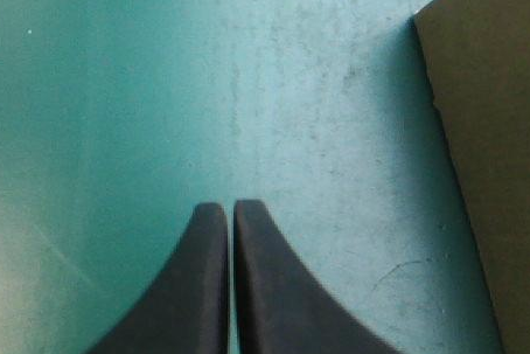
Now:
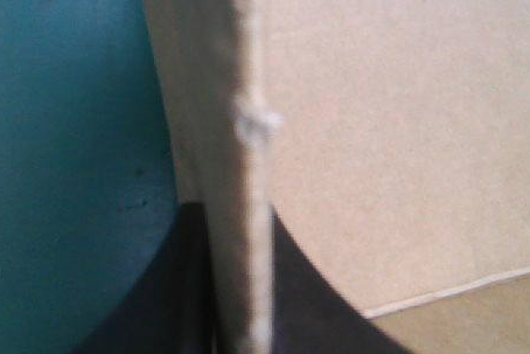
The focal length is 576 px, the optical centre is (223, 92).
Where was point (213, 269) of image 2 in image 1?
on the gripper
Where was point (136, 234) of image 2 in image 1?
[456, 285]
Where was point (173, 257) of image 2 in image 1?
on the gripper
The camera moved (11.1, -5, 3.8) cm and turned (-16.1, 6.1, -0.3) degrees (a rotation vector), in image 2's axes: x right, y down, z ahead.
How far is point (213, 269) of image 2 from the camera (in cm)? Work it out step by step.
In image 1: it moves with the camera, so can't triangulate
Depth by eye ≈ 9.5 cm
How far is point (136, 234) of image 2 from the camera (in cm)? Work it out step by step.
In image 1: (456, 285)
Lens distortion: small
With the camera's turn undone = (456, 285) rotated by (16.1, -6.1, 0.3) degrees = (377, 114)
Shift in x = 377 − 136 = 241 px
Pixels from centre = 377 − 223 = 154 px
Depth = (focal length × move right − pixels from centre × move ahead) / shift = (576 × 11.1 − 154 × 3.8) / 241 = (6393.6 − 585.2) / 241 = 5808.4 / 241 = 24.1 cm
